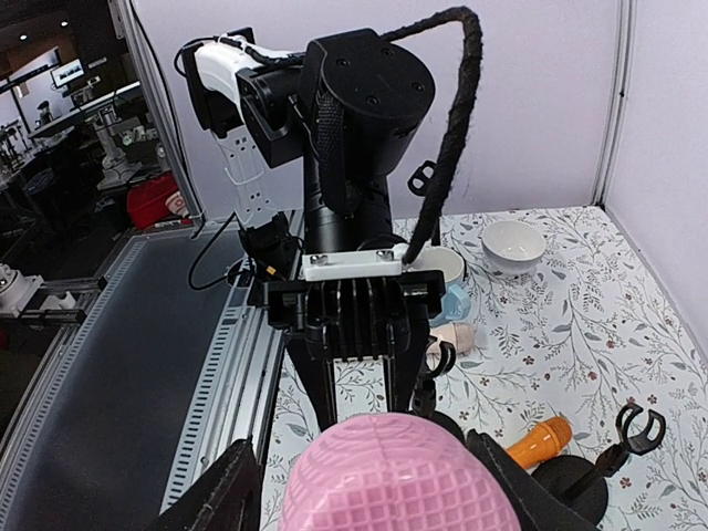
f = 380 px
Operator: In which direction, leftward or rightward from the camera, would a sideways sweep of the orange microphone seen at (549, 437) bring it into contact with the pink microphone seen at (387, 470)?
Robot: leftward
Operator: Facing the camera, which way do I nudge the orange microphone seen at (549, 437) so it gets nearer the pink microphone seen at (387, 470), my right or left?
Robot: right
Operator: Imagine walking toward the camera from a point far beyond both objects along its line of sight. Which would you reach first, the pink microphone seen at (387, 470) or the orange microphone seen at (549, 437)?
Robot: the orange microphone
